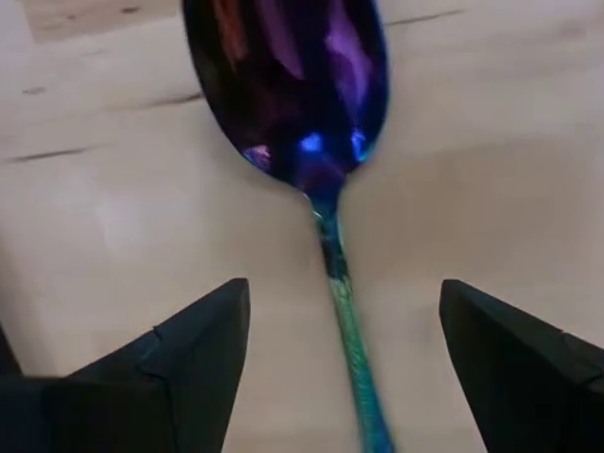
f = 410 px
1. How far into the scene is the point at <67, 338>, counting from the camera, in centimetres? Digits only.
15
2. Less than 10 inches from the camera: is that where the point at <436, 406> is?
Yes.
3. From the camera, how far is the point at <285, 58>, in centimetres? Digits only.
10
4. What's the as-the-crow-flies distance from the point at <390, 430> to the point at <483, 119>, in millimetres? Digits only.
108
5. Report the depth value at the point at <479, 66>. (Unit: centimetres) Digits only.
10
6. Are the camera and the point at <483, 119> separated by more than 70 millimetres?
Yes.
